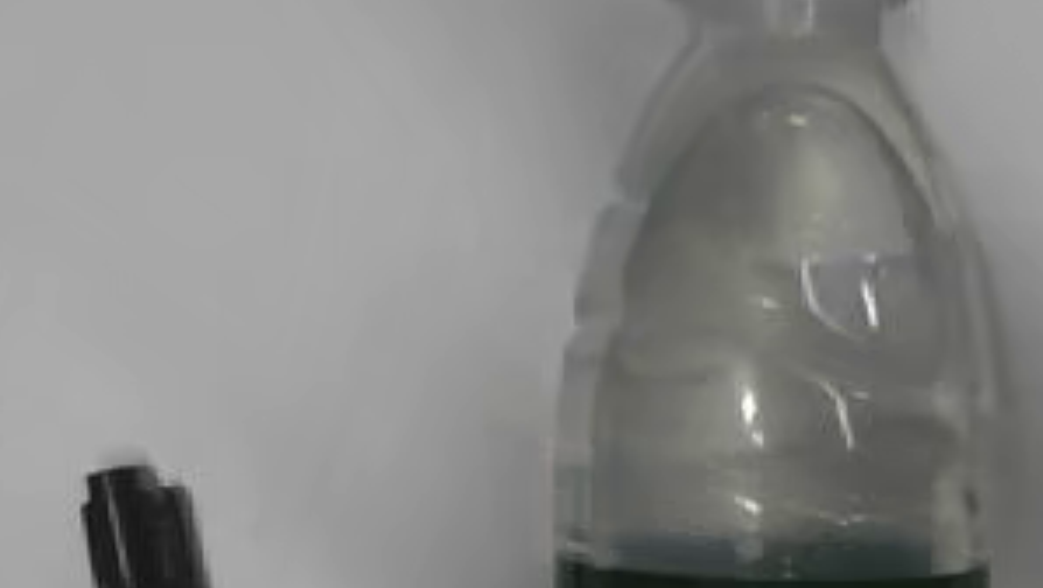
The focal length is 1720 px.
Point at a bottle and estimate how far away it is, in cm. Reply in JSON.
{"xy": [771, 393], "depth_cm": 21.3}
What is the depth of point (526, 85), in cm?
26.2
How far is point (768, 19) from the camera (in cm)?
22.1
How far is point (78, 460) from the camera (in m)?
0.263
